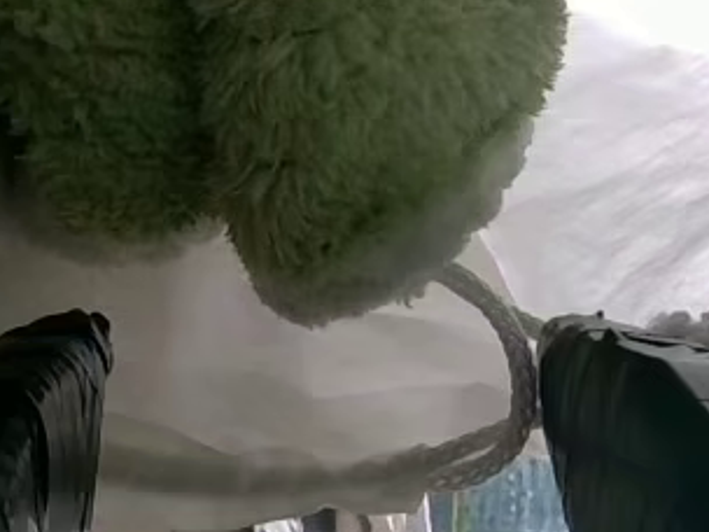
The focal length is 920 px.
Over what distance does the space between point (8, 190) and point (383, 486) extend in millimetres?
63

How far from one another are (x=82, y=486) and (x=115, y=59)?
0.131 ft

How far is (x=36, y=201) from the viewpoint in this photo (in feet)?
0.291

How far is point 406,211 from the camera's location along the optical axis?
0.082m

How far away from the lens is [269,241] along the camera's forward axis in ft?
0.265

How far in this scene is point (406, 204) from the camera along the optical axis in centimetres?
8.1

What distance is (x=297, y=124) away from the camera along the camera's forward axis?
0.075 m

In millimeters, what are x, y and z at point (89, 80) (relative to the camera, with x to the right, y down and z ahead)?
(-22, -15, 75)

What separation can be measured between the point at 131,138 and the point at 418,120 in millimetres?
25

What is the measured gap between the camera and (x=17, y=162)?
0.087 m

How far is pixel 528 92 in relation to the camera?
0.086 meters

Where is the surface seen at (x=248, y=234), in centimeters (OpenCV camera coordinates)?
(-0.9, -0.3, 8.1)

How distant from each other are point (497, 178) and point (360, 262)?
0.049 feet

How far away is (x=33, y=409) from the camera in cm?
7.1

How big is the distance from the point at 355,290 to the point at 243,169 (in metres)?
0.016

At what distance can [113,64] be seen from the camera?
0.075m

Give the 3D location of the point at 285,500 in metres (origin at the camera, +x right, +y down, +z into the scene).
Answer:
(-0.009, 0.032, 0.124)

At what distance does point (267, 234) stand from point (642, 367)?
0.034 metres
